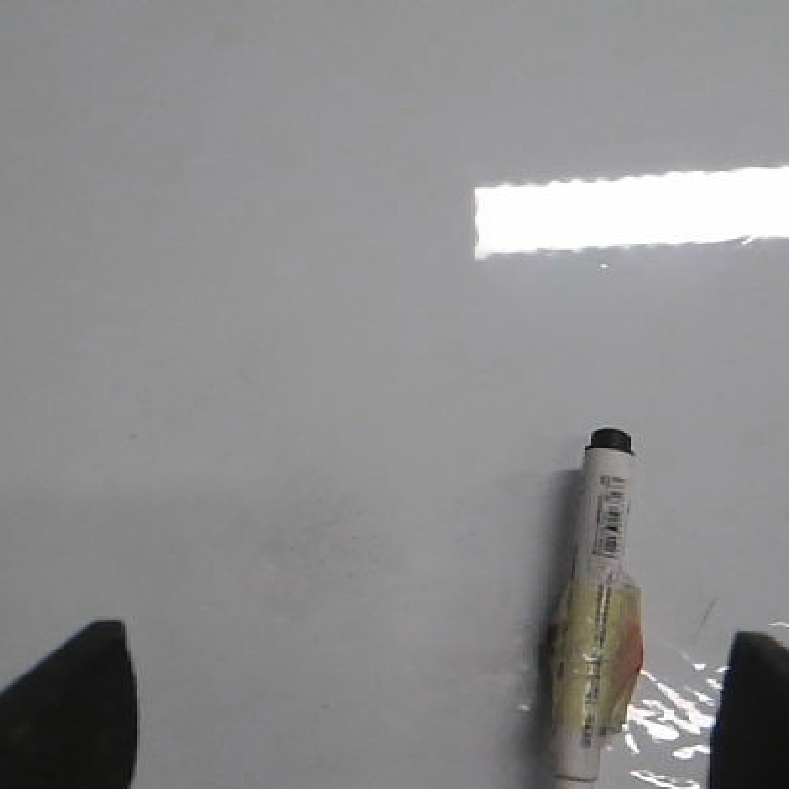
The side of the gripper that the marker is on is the right.
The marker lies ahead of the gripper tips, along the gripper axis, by 14.8 centimetres.
